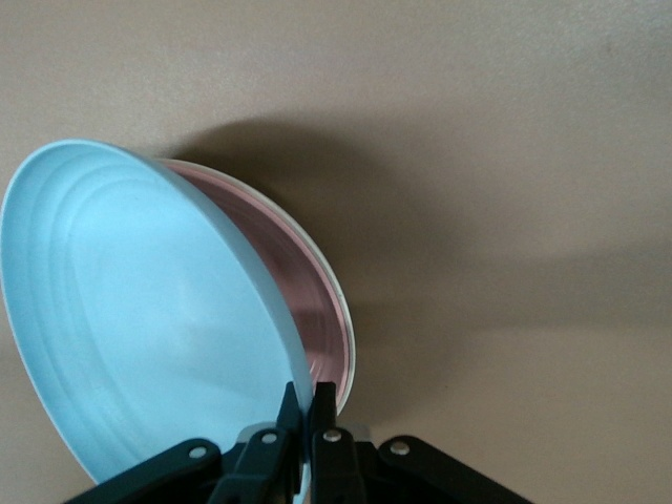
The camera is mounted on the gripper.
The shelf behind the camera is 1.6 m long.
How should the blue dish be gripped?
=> Gently, by its rim.
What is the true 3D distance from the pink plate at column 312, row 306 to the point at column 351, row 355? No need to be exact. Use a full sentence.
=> The 3D distance between the pink plate at column 312, row 306 and the point at column 351, row 355 comes to 33 mm.
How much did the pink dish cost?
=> I can't tell its price from the photo.
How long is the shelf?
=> 1.6 m
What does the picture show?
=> A black gripper is at the edge of a light blue round dish, with a pink dish with a pale rim behind it on a plain beige surface.
